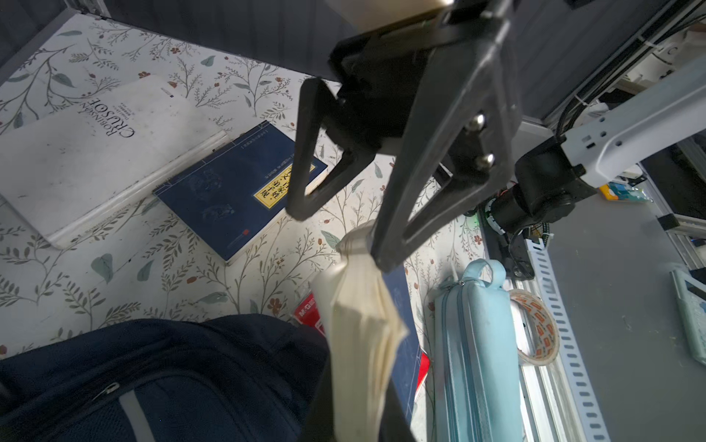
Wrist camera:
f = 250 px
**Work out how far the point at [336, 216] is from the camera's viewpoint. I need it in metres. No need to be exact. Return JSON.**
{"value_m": 0.36}

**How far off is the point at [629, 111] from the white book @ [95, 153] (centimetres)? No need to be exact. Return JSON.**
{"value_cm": 61}

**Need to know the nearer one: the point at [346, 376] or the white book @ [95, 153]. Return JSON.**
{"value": "point at [346, 376]"}

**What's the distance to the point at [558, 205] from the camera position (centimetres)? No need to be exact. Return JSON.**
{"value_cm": 32}

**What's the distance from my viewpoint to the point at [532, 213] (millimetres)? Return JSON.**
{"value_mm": 356}

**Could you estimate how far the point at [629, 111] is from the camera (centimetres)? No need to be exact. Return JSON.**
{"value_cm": 27}

